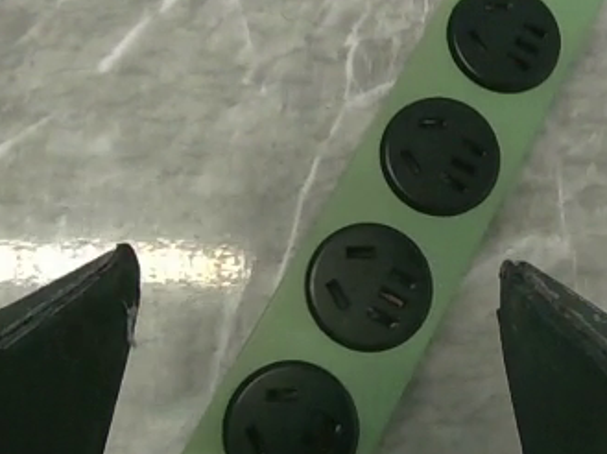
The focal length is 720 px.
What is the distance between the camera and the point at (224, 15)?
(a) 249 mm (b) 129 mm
(a)
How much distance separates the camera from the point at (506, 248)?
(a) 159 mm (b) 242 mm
(b)
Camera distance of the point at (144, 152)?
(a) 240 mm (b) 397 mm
(a)
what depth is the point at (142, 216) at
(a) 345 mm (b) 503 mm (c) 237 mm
(c)
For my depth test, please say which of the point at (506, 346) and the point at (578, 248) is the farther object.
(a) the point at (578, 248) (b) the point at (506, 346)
(a)
